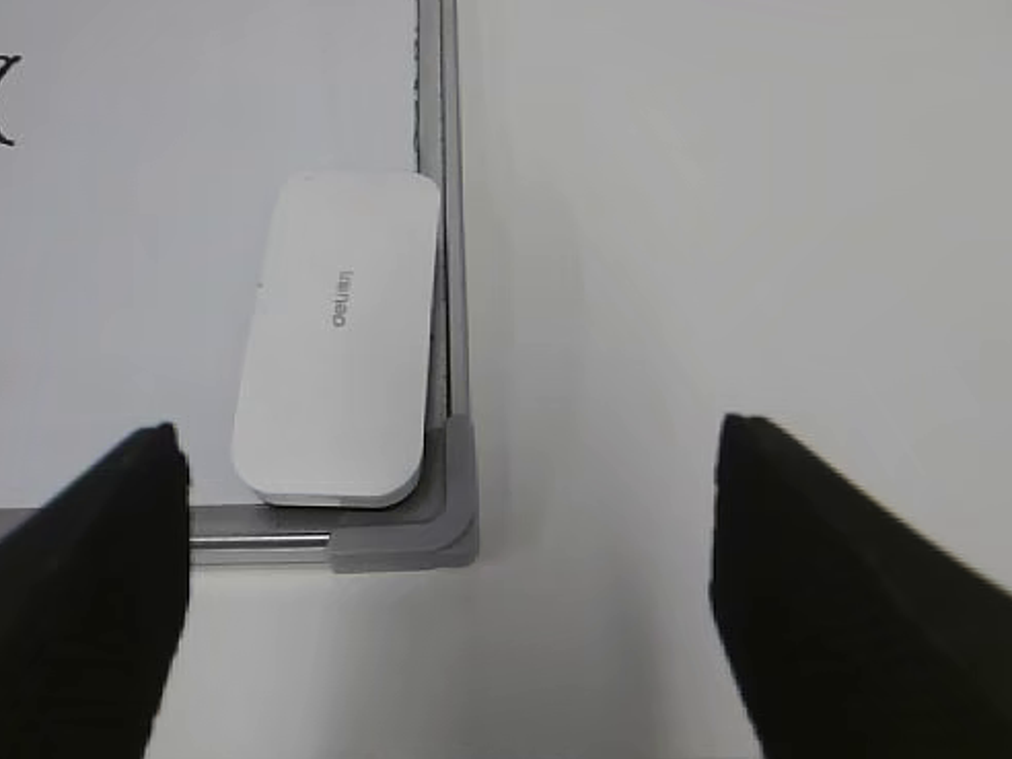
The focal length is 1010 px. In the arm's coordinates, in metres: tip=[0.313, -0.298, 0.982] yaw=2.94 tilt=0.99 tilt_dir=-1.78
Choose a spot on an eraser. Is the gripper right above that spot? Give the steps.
Eraser: at (340, 336)
Spot straight below the gripper: (423, 745)
Error right in the image ≈ -0.028 m
Error up in the image ≈ 0.122 m
Image right, in the arm's axes = (cos(yaw), sin(yaw)) = (cos(2.94), sin(2.94)) = (-0.980, 0.200)
Image up, in the arm's axes = (-sin(yaw), cos(yaw)) = (-0.200, -0.980)
Move = error right × image right + error up × image up = -0.028 × (-0.980, 0.200) + 0.122 × (-0.200, -0.980) = (0.003, -0.125) m
Goal = tip + move = (0.313, -0.298) + (0.003, -0.125) = (0.316, -0.423) m
Length of the move = √(0.003² + (-0.125)²) = 0.125 m
Lined up (within 0.02 m)? 0.125 ≥ 0.02, so no
